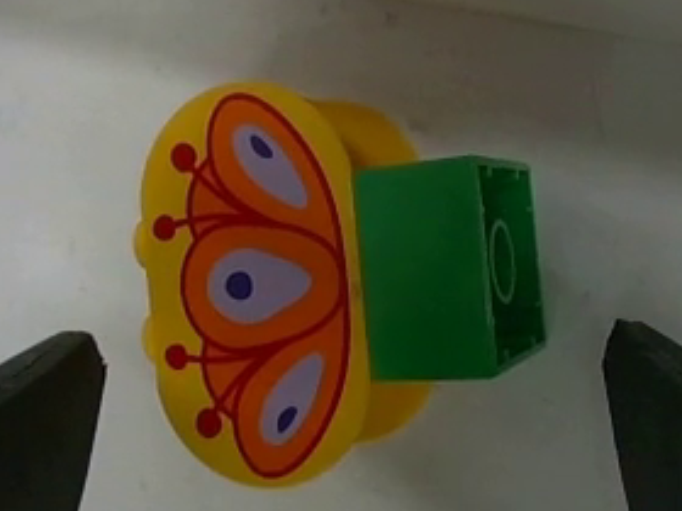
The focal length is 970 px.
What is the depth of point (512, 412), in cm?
16.5
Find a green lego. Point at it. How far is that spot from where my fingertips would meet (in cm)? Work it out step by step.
Where the fingertips would meet: pixel (350, 350), depth ≈ 14.9 cm
Green lego: pixel (446, 229), depth ≈ 13.6 cm
Ahead = object depth - fingertip depth = 13.6 - 14.9 = -1.3 cm
Right of the fingertips ≈ 1.4 cm
Down from the fingertips ≈ -1.9 cm
Straight-line distance = √(ahead² + right² + down²) = √((-1.3)² + 1.4² + (-1.9)²) = 2.7 cm
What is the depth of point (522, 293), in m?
0.15
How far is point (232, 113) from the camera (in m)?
0.15
